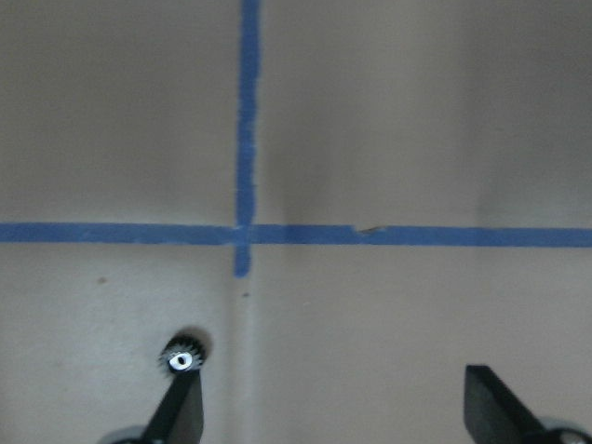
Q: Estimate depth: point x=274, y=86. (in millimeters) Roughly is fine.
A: Seen from the camera, point x=274, y=86 lies at a depth of 202 mm.
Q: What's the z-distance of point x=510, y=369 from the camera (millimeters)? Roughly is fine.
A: The distance between the lens and point x=510, y=369 is 233 mm.
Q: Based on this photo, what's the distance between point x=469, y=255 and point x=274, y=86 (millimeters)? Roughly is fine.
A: The distance of point x=469, y=255 from point x=274, y=86 is about 130 mm.
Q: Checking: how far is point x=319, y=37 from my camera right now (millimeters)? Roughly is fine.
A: Point x=319, y=37 has a depth from the camera of 199 mm.
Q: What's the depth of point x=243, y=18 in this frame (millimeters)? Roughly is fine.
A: Point x=243, y=18 has a depth from the camera of 196 mm.
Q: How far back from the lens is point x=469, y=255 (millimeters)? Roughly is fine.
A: The depth of point x=469, y=255 is 221 mm.
